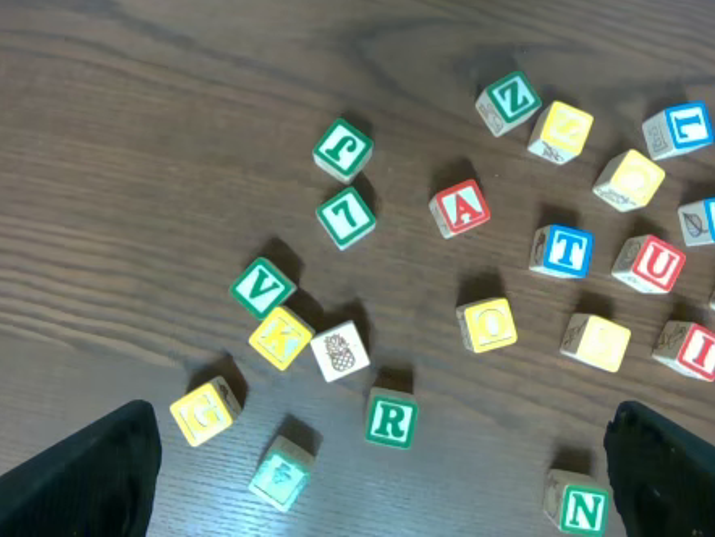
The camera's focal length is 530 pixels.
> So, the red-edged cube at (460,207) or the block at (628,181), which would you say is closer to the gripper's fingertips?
The red-edged cube
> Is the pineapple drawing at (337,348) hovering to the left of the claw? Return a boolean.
True
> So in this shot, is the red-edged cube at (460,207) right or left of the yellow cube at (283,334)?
Right
